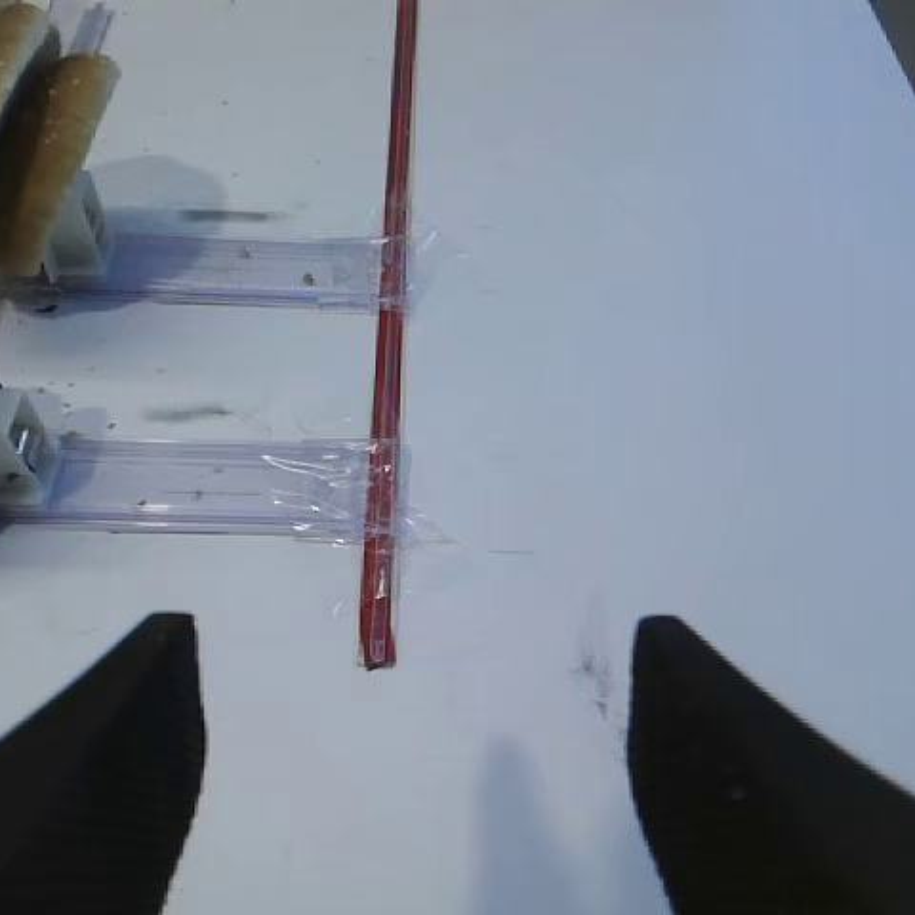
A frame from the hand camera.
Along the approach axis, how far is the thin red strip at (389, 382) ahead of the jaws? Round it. Approximately 25 cm.
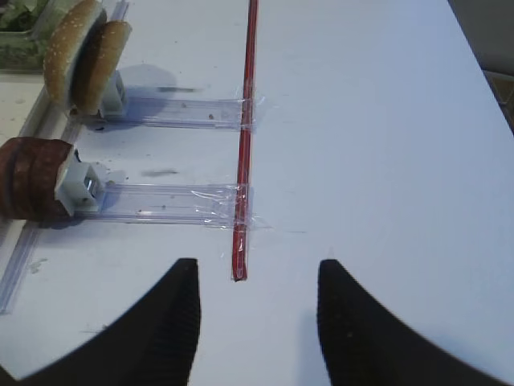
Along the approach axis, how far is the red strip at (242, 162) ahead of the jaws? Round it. Approximately 25 cm.
